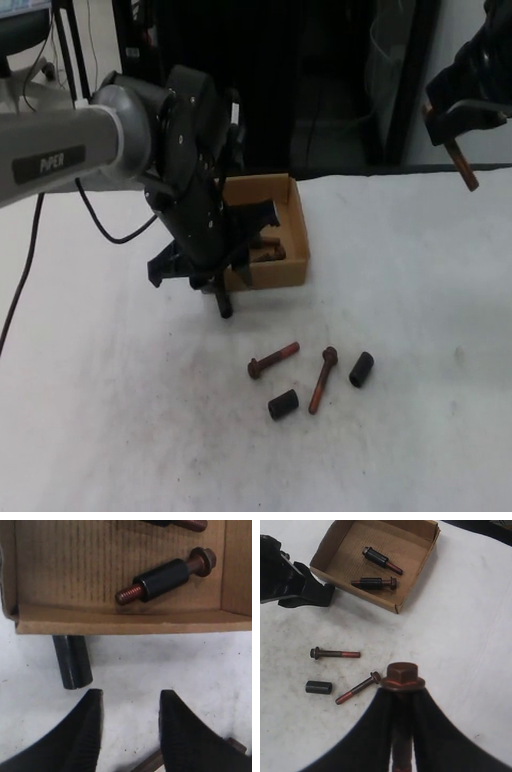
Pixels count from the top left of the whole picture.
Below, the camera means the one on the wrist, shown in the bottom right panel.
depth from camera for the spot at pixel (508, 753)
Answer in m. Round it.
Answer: Roughly 0.36 m.
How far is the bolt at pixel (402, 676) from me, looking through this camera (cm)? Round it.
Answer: 11 cm or so.
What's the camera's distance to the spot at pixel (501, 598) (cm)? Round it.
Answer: It's roughly 40 cm from the lens.
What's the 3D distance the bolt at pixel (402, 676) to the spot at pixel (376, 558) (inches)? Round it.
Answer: Best guess: 14 in.
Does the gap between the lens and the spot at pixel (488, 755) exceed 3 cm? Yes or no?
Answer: yes
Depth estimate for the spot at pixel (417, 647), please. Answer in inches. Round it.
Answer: 16 in from the camera.
